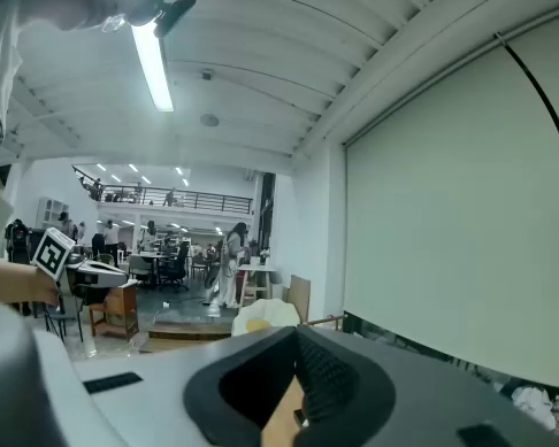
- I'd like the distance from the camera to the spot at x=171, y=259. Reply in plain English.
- The spot at x=171, y=259 appears at a camera distance of 382.9 centimetres.
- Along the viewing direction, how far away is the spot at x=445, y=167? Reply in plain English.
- The estimated depth of the spot at x=445, y=167 from the camera is 80.5 centimetres.
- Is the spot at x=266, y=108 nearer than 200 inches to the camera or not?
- yes
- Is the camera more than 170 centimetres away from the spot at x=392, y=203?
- no
